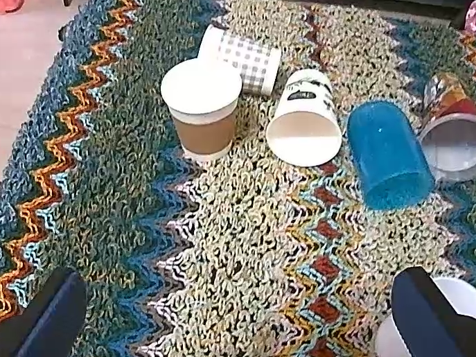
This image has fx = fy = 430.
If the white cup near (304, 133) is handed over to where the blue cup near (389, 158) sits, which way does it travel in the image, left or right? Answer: Right.
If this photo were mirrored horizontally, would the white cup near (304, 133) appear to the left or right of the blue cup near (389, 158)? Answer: Right.
